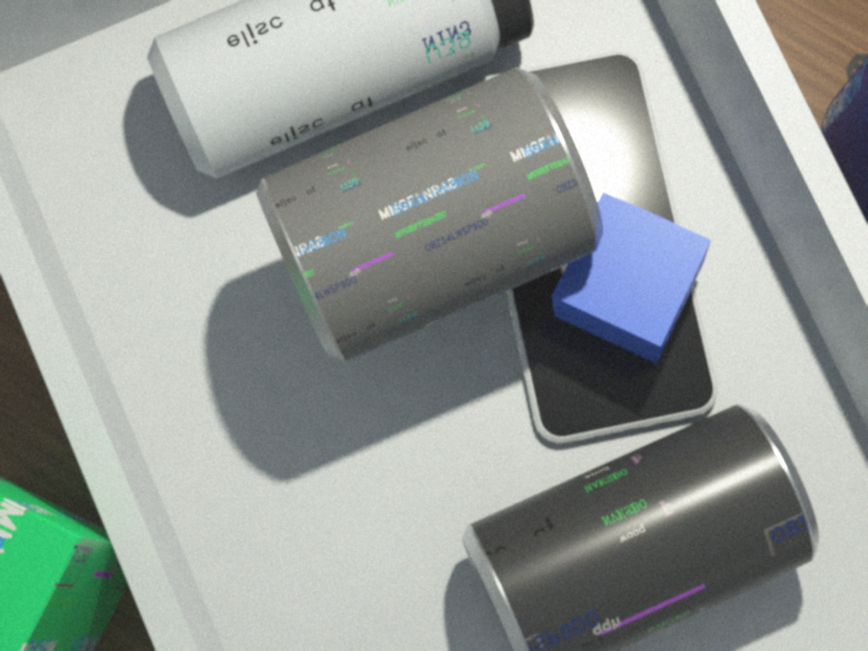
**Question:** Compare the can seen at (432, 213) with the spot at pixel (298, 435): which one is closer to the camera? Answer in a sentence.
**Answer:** Pretty sure it's the can seen at (432, 213).

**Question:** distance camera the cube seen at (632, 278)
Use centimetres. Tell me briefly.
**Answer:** 63.3 centimeters, roughly.

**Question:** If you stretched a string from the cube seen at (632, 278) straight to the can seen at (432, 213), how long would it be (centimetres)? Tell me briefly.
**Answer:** Roughly 9.4 centimeters in a straight line.

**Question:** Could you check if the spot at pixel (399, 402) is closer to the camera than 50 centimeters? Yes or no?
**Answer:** No.

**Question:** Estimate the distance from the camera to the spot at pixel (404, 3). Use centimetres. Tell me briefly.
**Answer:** Looks like 64.7 centimeters.

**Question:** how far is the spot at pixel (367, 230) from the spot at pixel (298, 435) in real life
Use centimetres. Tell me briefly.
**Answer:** ~13.0 centimeters

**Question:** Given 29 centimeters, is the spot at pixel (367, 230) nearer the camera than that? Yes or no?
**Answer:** No.

